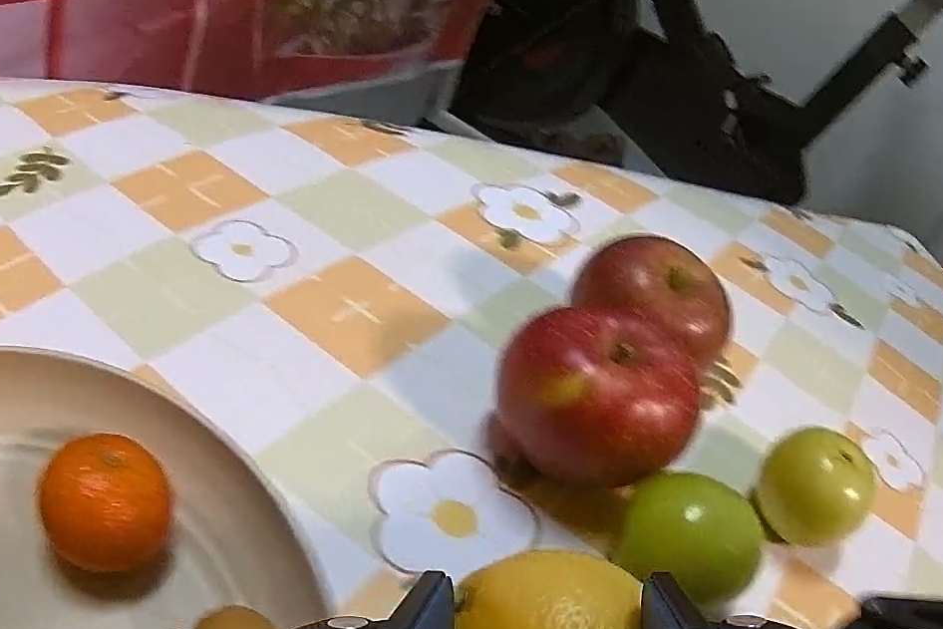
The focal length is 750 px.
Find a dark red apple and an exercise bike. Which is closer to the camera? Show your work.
Dark red apple: pixel (599, 400), depth ≈ 22.2 cm
Exercise bike: pixel (560, 44), depth ≈ 123.4 cm
Comparison: 22.2 < 123.4
Answer: dark red apple
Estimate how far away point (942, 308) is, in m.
0.516
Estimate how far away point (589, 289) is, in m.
0.278
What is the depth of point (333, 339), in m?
0.270
